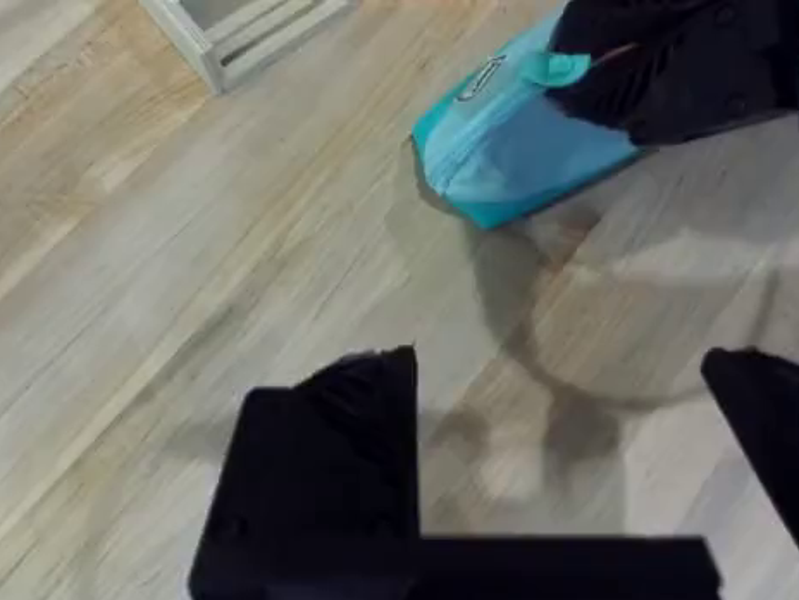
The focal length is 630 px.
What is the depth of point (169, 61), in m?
0.377
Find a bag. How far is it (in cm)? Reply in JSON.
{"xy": [515, 142], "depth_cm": 31.4}
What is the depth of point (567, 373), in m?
0.359
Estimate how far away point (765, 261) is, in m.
0.384
